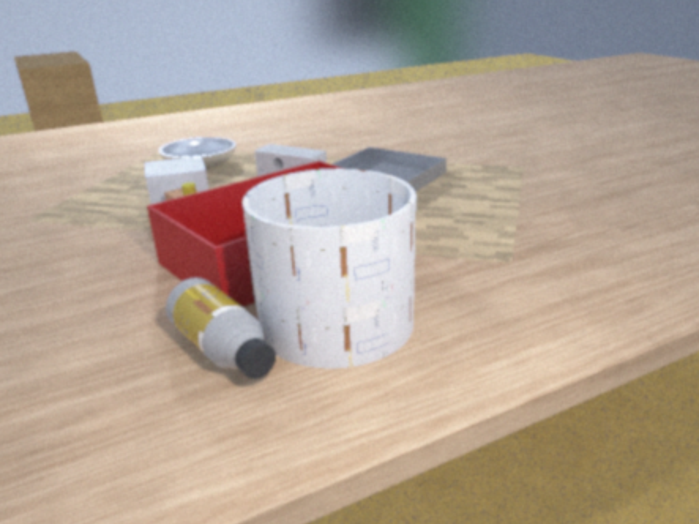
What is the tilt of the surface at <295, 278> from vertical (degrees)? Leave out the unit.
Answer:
0
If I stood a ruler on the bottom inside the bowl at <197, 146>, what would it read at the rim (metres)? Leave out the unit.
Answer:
0.030
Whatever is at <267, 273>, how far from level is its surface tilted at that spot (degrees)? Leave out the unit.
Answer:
90
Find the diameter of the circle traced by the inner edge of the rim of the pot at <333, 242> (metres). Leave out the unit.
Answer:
0.136
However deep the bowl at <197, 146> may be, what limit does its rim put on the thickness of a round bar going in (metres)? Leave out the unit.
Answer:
0.114
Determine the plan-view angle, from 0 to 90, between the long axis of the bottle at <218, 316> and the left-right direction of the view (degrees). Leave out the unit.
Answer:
53
